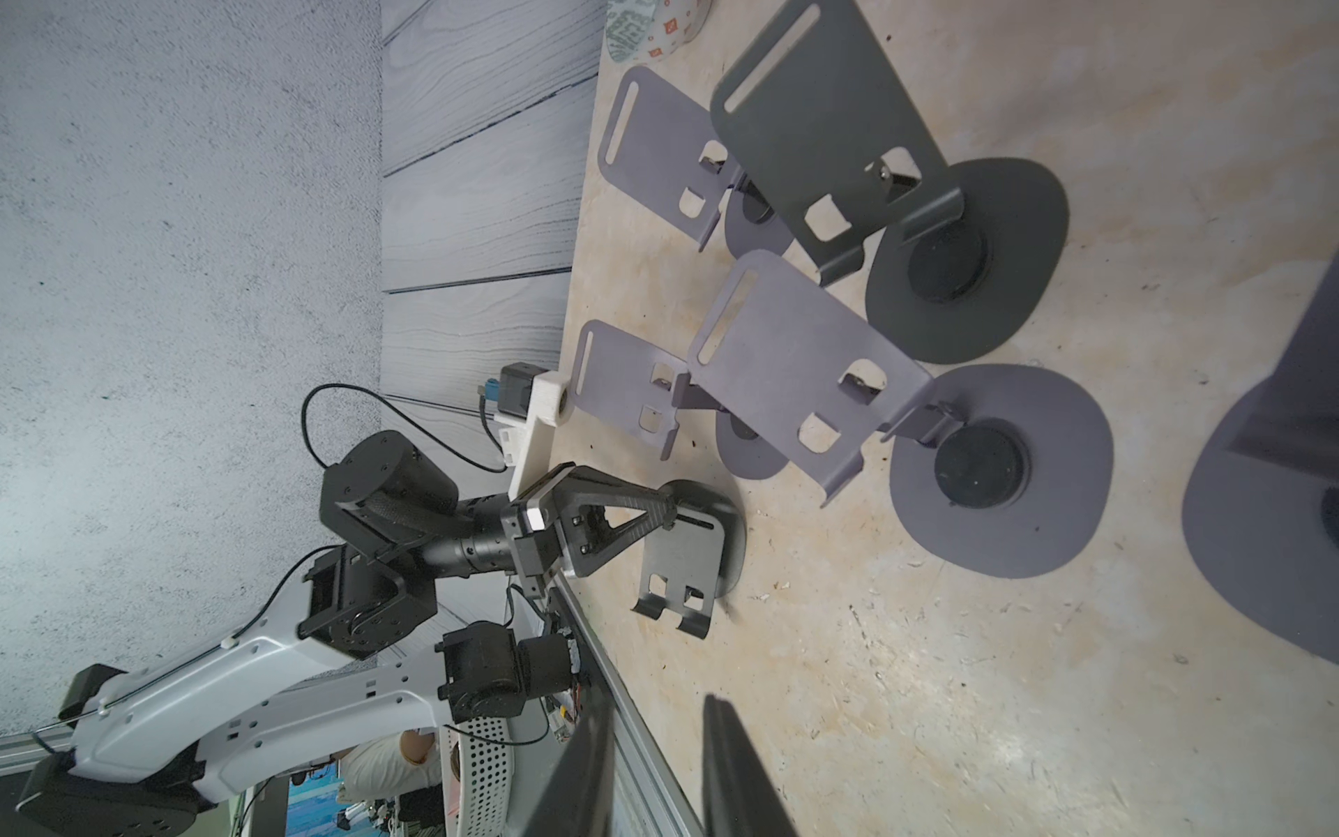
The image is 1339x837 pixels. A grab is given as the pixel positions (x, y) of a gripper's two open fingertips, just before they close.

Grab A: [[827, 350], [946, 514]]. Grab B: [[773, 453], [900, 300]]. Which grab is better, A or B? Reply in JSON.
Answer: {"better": "B", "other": "finger_hits_object"}

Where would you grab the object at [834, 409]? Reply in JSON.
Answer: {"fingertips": [[766, 451], [898, 290]]}

